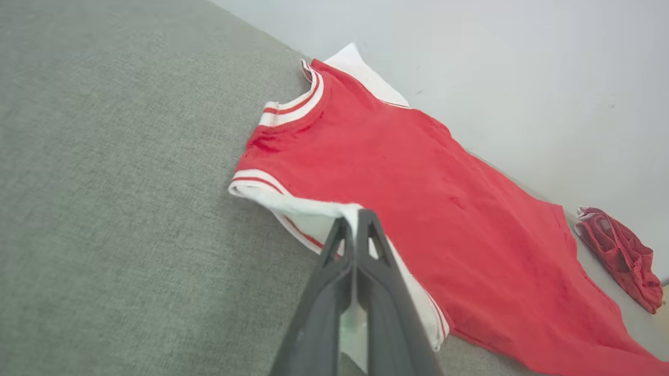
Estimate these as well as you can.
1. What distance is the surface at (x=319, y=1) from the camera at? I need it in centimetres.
It's 54.3 centimetres away.
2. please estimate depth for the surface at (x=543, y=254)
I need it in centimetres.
30.4 centimetres from the camera.
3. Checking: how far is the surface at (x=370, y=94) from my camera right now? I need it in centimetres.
That's 36.9 centimetres.
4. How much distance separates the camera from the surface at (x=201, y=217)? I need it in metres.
Its depth is about 0.174 metres.
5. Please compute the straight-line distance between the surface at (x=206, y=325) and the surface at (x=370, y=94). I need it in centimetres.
Around 30.5 centimetres, point to point.
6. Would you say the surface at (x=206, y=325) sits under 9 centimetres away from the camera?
nope
